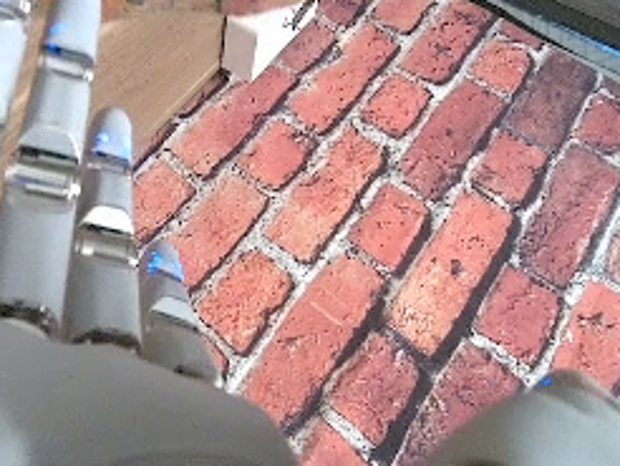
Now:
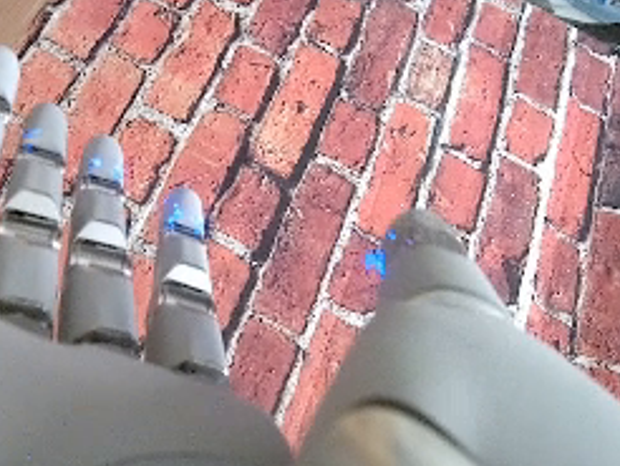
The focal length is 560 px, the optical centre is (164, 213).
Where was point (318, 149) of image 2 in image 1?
[475, 326]
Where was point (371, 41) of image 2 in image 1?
[557, 198]
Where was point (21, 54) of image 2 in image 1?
[138, 164]
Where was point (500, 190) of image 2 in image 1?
out of view
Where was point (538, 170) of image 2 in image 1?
out of view
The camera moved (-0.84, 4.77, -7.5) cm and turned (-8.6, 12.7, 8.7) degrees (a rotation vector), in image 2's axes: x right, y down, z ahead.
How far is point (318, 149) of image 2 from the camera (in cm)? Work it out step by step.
Same point in image 1: (475, 326)
Lens distortion: small, but non-square pixels can throw off triangulation
Estimated depth ≈ 65.2 cm
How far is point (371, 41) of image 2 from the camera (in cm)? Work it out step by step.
Same point in image 1: (557, 198)
Lens distortion: small, but non-square pixels can throw off triangulation
Estimated depth ≈ 73.0 cm
